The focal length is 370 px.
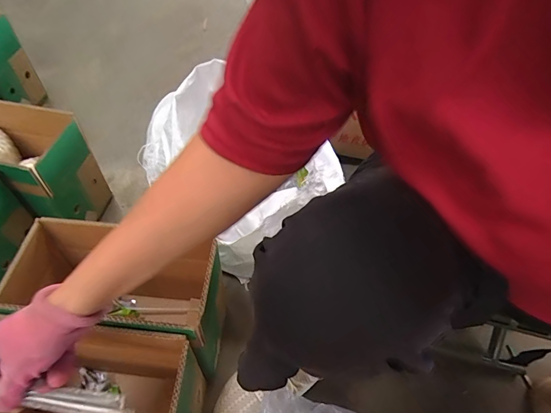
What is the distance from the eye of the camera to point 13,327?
0.971 ft

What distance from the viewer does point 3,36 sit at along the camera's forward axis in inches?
31.87

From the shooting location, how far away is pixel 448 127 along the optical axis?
22.6 centimetres

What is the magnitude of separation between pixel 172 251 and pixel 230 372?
36.4 centimetres

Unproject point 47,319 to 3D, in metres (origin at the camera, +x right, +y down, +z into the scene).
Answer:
(-0.194, 0.096, 0.291)

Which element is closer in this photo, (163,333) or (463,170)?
(463,170)

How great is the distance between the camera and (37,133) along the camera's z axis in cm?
69.1

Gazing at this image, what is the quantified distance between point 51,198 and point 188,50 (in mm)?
703

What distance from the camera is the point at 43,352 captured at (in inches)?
11.56

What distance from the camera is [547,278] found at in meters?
0.25

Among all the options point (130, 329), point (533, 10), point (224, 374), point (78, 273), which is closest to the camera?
point (533, 10)

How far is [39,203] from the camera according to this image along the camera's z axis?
625mm

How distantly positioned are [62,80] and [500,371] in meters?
1.26

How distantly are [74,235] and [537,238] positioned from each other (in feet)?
1.91

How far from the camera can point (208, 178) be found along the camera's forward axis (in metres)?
0.32

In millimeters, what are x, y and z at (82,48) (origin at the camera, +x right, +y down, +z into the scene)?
(-588, -478, 1101)

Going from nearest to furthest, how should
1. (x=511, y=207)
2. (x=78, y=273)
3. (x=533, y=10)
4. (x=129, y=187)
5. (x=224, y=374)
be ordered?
(x=533, y=10), (x=511, y=207), (x=78, y=273), (x=224, y=374), (x=129, y=187)

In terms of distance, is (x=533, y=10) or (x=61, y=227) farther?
(x=61, y=227)

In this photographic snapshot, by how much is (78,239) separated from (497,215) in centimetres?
56.5

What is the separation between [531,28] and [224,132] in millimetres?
202

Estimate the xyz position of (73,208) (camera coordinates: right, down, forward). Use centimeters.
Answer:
(-39.1, 0.5, 67.8)

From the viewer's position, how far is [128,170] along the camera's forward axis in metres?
0.86

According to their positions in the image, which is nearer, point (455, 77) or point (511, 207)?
point (455, 77)
